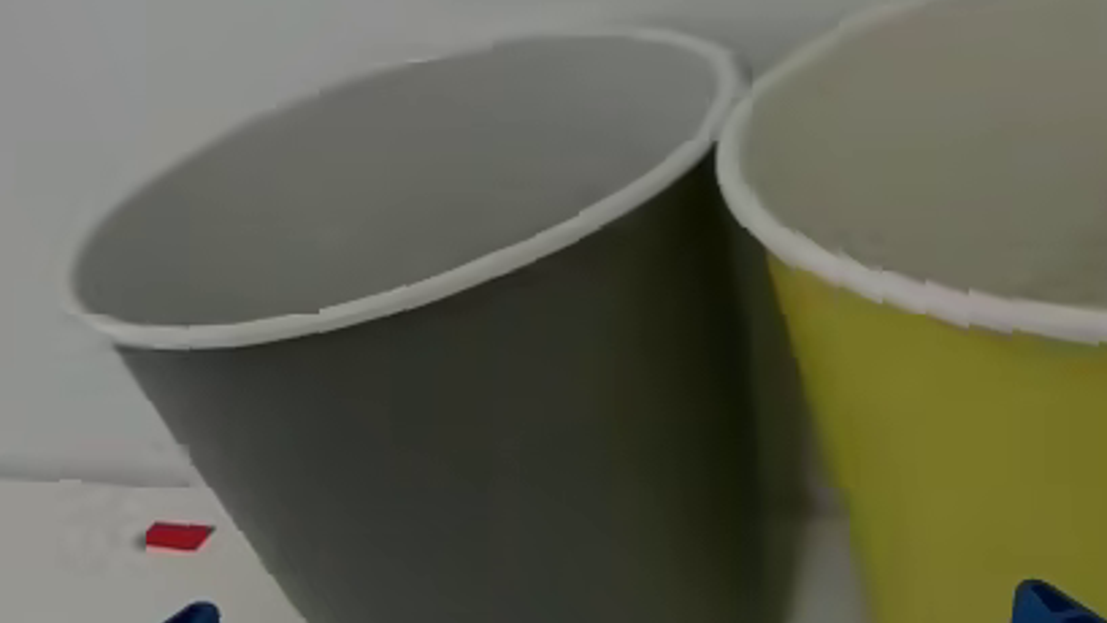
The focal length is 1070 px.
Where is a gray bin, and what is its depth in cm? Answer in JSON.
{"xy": [493, 388], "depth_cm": 25.4}
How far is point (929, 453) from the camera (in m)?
0.21
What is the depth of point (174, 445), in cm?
60.8
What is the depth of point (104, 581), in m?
0.56
